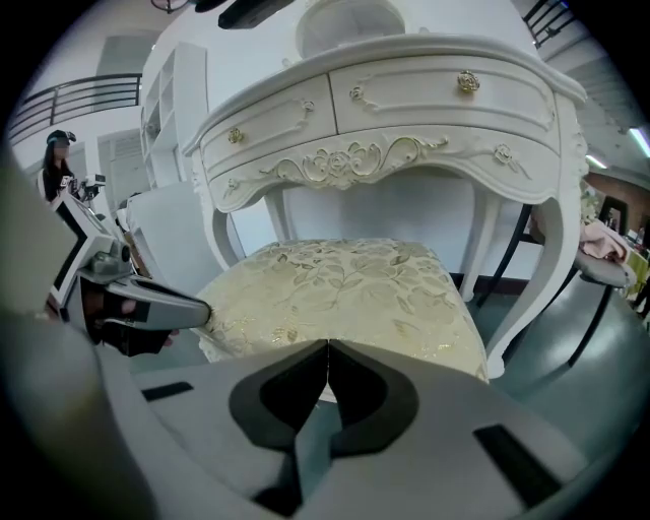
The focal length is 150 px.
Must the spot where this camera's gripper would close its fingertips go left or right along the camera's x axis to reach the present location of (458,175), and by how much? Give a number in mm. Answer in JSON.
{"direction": "right", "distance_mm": 202}

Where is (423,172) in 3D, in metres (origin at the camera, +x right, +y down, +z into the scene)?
(0.363, -0.350, 0.484)

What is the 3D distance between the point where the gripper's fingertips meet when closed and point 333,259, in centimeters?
10.3

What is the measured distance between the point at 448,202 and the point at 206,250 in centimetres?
133.0

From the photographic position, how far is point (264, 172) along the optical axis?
0.27 meters

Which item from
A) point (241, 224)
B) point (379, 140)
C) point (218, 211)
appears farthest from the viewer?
point (241, 224)

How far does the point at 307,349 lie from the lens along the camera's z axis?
0.09m

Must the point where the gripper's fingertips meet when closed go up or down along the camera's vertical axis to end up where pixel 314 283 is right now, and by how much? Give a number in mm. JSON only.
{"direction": "up", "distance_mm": 32}

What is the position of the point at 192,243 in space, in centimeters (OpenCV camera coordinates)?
(-82.7, -12.2, 75.3)

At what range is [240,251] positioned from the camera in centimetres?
108.1

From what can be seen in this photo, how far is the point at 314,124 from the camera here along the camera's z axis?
0.676ft

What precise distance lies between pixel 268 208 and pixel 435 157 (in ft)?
2.25

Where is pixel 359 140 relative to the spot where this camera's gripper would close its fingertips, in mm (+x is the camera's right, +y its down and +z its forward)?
(54, -241, 90)

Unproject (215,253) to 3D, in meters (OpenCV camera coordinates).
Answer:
(-0.382, -0.034, 0.454)

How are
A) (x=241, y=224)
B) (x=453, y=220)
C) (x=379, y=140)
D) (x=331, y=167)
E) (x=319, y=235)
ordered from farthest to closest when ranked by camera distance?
(x=241, y=224), (x=319, y=235), (x=453, y=220), (x=331, y=167), (x=379, y=140)

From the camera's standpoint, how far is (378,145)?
0.619 ft

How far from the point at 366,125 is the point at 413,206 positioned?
19.05 inches

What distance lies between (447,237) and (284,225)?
76.7 cm

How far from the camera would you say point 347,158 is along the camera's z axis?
21.3 centimetres

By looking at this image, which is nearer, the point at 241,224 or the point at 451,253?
the point at 451,253

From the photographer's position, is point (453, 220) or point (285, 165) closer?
point (285, 165)

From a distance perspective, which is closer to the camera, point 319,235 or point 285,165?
point 285,165

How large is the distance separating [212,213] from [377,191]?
605 mm

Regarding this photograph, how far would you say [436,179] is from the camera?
1.571ft

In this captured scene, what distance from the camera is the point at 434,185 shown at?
0.49 meters

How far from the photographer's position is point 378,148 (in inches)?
7.52

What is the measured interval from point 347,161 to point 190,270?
3.482 ft
